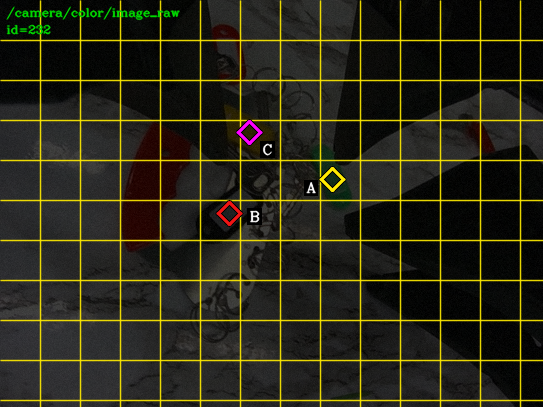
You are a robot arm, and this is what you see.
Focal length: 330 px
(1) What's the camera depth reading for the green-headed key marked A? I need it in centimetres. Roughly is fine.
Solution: 23 cm
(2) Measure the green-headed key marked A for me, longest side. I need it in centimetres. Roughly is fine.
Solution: 5 cm
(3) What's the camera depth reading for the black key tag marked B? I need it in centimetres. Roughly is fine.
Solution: 20 cm
